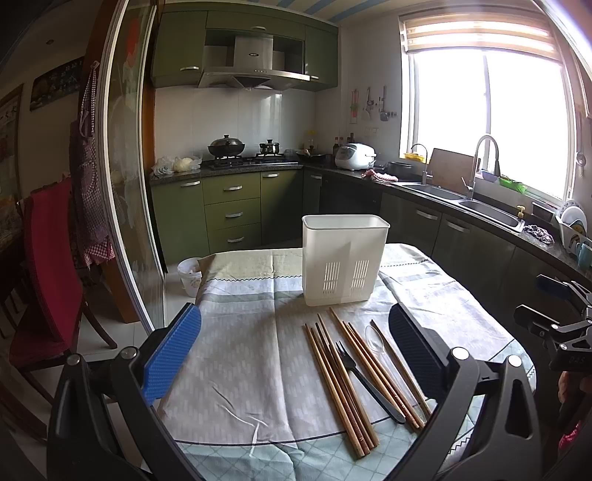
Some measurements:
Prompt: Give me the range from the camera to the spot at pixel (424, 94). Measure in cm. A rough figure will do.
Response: 133

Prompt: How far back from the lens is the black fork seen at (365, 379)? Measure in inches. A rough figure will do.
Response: 10

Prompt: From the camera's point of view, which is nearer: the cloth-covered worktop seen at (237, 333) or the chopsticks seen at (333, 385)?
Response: chopsticks

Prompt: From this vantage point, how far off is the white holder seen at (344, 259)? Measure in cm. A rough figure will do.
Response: 37

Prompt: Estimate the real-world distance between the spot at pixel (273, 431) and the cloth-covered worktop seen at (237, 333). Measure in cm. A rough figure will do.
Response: 18

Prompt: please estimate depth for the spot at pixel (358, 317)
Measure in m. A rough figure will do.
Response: 0.38

